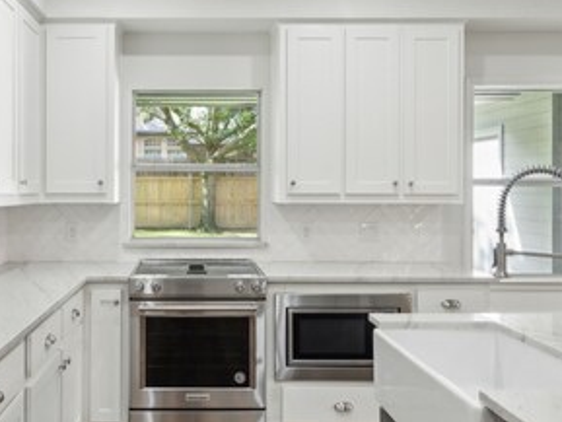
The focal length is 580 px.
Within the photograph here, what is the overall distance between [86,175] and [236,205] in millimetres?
1068

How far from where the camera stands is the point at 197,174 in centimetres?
392

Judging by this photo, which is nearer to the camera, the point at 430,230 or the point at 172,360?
the point at 172,360

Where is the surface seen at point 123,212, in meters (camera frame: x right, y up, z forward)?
(-1.06, -0.01, 3.77)

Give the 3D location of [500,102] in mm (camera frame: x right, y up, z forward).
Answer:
(1451, 742, 4195)

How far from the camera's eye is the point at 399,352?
1848mm

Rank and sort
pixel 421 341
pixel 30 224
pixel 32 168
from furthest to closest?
pixel 30 224, pixel 32 168, pixel 421 341

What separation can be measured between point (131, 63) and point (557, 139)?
292 cm

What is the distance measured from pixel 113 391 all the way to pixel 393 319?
178 cm

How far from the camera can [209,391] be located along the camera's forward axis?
3.20 metres

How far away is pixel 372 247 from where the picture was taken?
398cm

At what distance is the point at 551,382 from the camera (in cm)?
180

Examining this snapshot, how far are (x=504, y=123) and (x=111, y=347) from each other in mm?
2969

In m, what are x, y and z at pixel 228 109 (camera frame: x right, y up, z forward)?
(-0.38, 0.69, 3.95)

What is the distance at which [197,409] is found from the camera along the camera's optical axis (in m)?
3.18

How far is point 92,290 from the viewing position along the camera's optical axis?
10.2 feet

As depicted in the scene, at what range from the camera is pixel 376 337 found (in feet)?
6.79

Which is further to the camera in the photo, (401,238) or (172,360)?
(401,238)

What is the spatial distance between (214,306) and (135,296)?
441 mm

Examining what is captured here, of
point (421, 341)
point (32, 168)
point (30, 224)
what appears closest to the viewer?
point (421, 341)

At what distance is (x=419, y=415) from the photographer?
171cm

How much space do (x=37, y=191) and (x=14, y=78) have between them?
2.27ft

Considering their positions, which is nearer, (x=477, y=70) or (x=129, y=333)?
(x=129, y=333)
